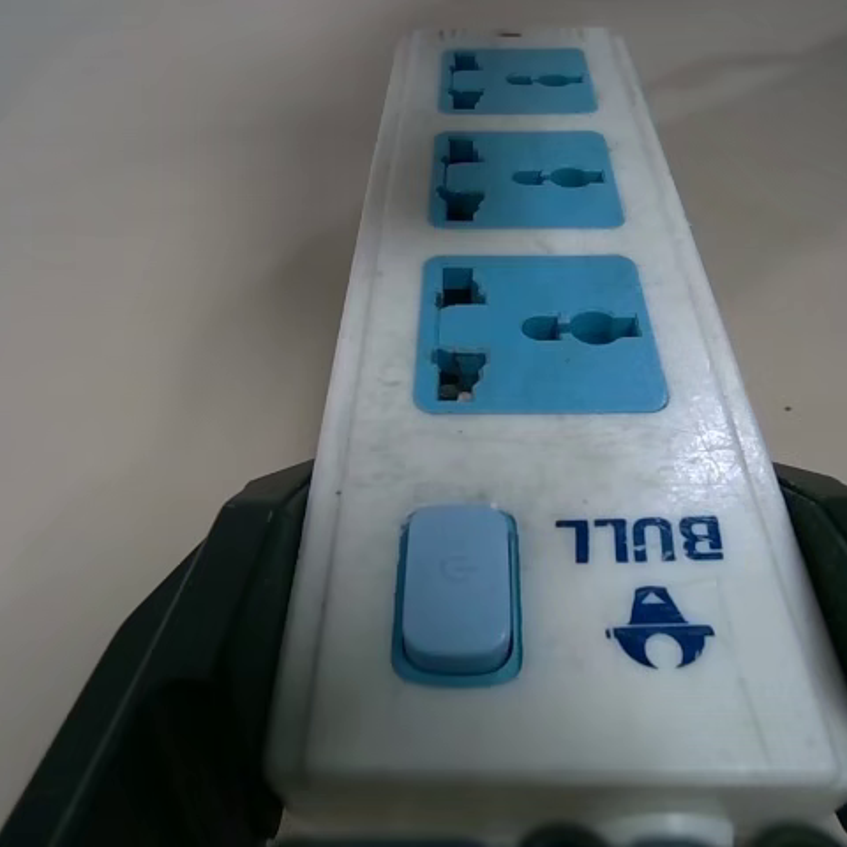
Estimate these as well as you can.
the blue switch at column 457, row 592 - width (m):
0.012
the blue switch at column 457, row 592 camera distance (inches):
2.7
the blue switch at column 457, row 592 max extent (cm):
1.8
